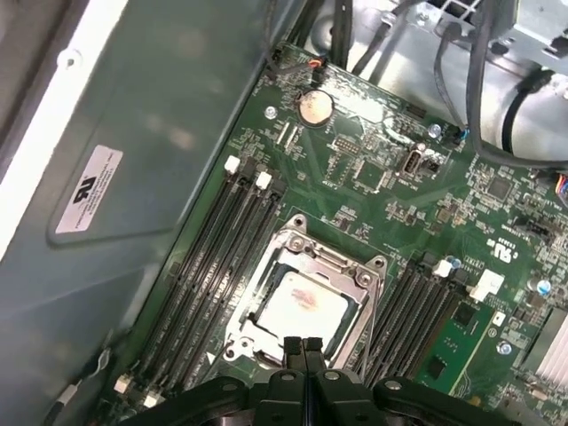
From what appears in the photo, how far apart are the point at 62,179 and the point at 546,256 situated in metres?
0.25

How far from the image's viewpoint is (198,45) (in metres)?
0.13

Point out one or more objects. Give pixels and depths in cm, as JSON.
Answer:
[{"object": "cpu cover", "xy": [333, 256], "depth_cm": 21.2}, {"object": "green motherboard", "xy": [372, 177], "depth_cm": 21.7}, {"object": "seated cpu", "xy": [303, 306], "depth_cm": 21.1}]

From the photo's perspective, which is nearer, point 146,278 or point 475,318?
point 475,318

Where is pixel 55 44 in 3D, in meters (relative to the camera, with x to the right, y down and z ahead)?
(-0.046, -0.035, 0.071)

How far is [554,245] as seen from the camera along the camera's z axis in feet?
0.70

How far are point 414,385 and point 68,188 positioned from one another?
118 millimetres

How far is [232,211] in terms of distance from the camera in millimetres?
217

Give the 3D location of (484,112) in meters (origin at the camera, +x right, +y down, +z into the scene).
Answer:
(0.131, -0.068, 0.226)

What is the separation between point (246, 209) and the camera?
0.711 feet

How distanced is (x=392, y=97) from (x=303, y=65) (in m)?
0.06

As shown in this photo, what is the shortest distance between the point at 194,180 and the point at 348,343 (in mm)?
136

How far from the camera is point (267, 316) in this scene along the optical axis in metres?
0.21

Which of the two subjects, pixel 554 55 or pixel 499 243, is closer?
pixel 554 55

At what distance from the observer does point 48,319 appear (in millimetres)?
128

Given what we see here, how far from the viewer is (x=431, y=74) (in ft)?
0.74

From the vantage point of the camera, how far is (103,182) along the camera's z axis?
117 mm
